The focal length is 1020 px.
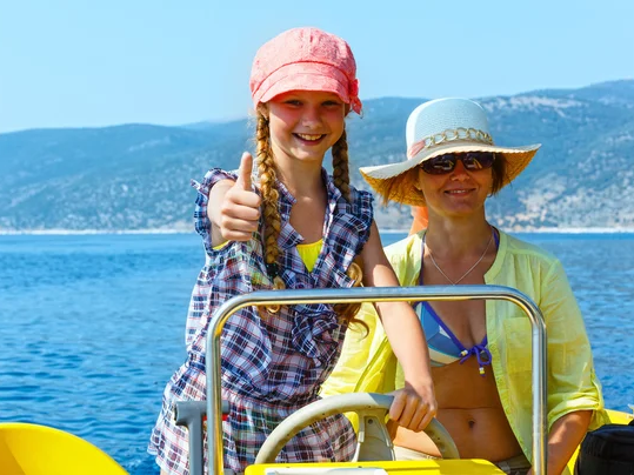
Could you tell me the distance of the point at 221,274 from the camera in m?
1.97

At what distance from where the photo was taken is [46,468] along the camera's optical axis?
2068 millimetres

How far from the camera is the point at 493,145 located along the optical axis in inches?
102

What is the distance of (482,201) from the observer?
2.59m

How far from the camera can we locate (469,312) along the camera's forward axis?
2556 mm

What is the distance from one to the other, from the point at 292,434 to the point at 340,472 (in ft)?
0.70

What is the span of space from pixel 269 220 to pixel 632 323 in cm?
1774

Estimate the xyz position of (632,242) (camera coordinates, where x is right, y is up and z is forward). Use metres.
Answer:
(18.12, -0.30, 58.91)

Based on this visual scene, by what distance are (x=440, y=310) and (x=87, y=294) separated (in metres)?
23.6

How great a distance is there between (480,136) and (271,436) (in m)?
1.11

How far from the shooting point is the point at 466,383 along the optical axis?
251 centimetres

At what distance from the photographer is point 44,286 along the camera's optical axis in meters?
28.2

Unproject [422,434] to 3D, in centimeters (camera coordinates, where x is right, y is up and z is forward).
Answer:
(26, -48, 251)

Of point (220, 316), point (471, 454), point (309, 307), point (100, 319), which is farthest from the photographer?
point (100, 319)

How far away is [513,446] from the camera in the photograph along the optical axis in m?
2.47

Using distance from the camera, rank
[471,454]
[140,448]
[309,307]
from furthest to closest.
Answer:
1. [140,448]
2. [471,454]
3. [309,307]

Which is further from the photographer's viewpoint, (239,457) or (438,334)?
(438,334)

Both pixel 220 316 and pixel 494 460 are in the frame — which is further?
pixel 494 460

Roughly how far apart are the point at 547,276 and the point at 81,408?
925cm

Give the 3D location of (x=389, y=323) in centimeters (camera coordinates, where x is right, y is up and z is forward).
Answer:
(14, -17, 197)

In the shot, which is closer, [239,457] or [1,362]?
[239,457]

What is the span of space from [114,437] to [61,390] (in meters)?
2.61

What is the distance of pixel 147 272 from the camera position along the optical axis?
33.5 meters
